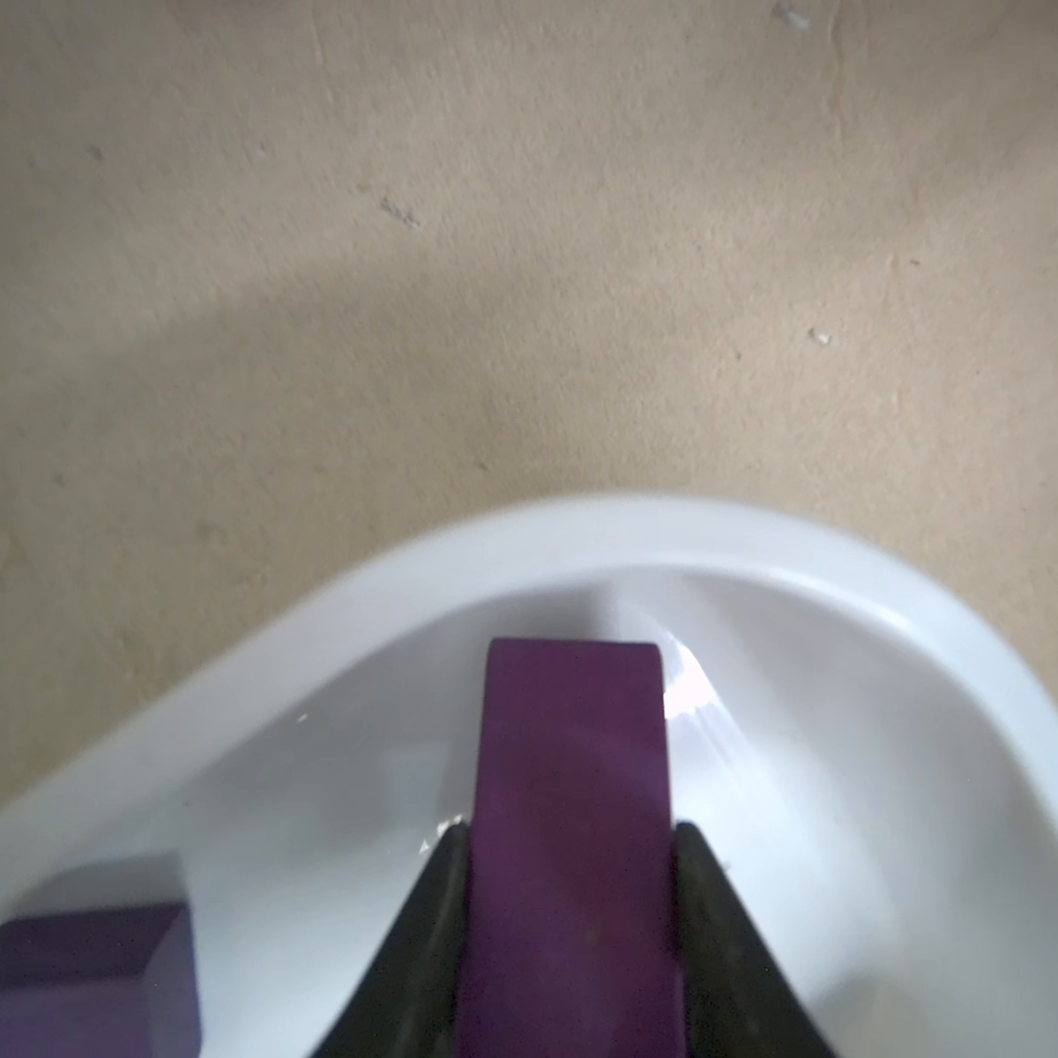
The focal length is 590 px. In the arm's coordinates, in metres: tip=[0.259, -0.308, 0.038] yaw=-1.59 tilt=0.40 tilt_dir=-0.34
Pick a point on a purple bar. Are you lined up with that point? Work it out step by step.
Purple bar: at (569, 960)
Going straight down, the gripper lands at: (575, 848)
Gap right in the image ≈ -0.003 m
Gap up in the image ≈ -0.002 m
Image right, in the arm's axes = (cos(yaw), sin(yaw)) = (cos(-1.59), sin(-1.59)) = (-0.019, -1.000)
Image up, in the arm's axes = (-sin(yaw), cos(yaw)) = (1.000, -0.019)
Move = gap right × image right + gap up × image up = -0.003 × (-0.019, -1.000) + (-0.002) × (1.000, -0.019) = (-0.002, 0.003) m
Target = tip + move = (0.259, -0.308) + (-0.002, 0.003) = (0.257, -0.305) m
Length of the move = √((-0.002)² + 0.003²) = 0.004 m
Lined up (within 0.02 m)? 0.004 < 0.02, so yes
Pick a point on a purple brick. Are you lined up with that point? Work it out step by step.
Purple brick: at (82, 986)
Going straight down, the gripper lands at: (575, 848)
Gap right in the image ≈ -0.077 m
Gap up in the image ≈ -0.018 m
Image right, in the arm's axes = (cos(yaw), sin(yaw)) = (cos(-1.59), sin(-1.59)) = (-0.019, -1.000)
Image up, in the arm's axes = (-sin(yaw), cos(yaw)) = (1.000, -0.019)
Move = gap right × image right + gap up × image up = -0.077 × (-0.019, -1.000) + (-0.018) × (1.000, -0.019) = (-0.017, 0.077) m
Target = tip + move = (0.259, -0.308) + (-0.017, 0.077) = (0.242, -0.231) m
Length of the move = √((-0.017)² + 0.077²) = 0.079 m
Lined up (within 0.02 m)? 0.079 ≥ 0.02, so no
